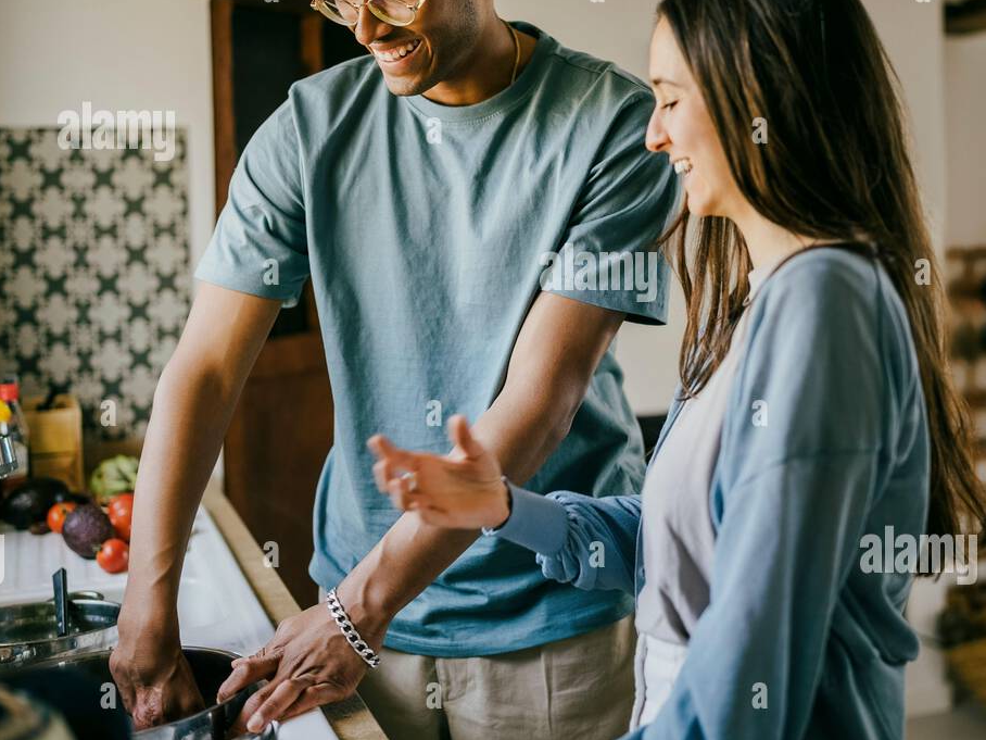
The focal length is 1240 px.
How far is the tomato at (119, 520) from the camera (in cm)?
178.2
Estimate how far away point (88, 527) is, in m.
1.70
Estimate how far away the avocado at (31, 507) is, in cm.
186.3
